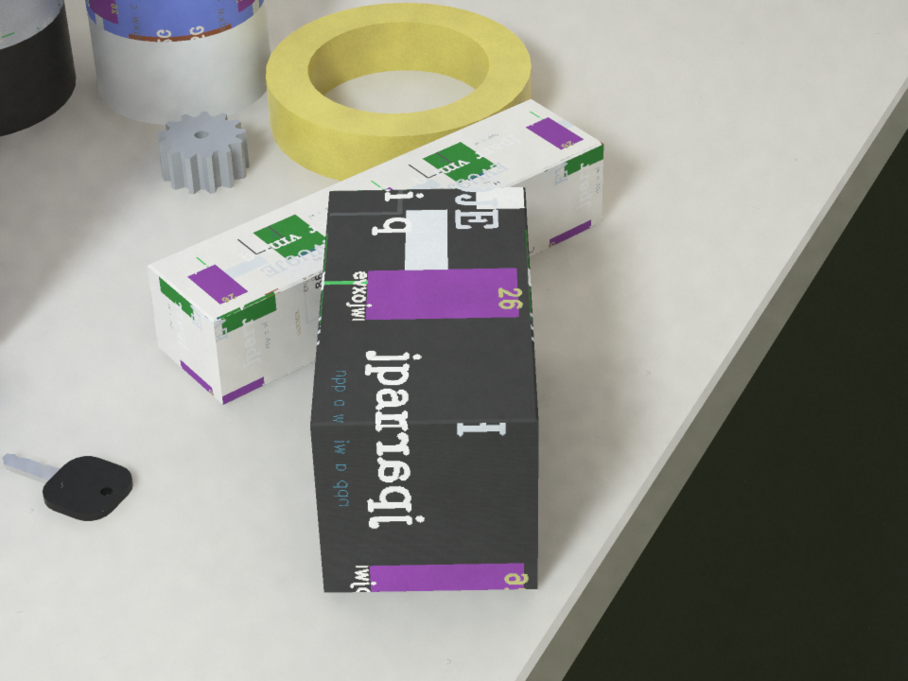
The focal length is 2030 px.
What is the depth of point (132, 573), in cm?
64.6
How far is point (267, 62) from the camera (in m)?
0.878
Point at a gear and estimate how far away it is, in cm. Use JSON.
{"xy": [203, 152], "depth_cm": 81.2}
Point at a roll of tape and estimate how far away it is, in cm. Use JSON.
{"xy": [386, 48], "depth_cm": 88.6}
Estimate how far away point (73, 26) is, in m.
0.931
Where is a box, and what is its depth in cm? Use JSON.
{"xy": [427, 392], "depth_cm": 60.5}
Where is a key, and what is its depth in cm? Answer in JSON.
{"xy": [78, 484], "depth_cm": 67.6}
